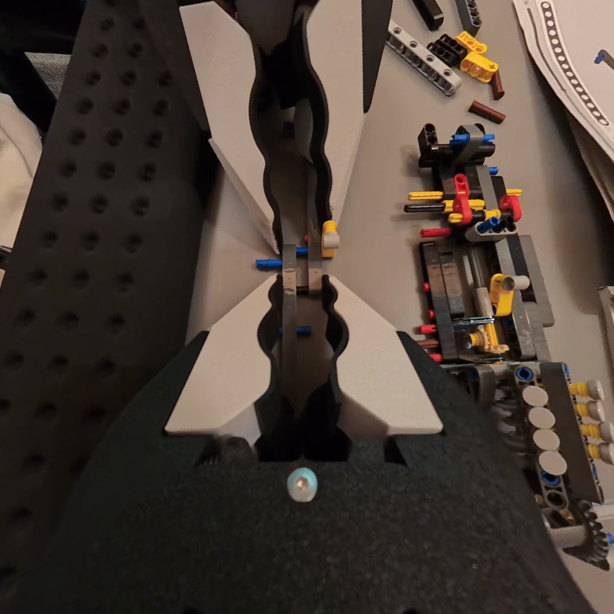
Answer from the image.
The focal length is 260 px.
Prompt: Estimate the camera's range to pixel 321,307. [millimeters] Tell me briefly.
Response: From where the picture was taken, pixel 321,307 is about 151 mm away.

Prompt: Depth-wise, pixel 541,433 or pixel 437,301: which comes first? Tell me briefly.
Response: Between pixel 541,433 and pixel 437,301, the lens is nearest to pixel 541,433.

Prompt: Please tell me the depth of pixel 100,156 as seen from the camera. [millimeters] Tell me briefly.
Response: The camera sees pixel 100,156 at a depth of 148 mm.

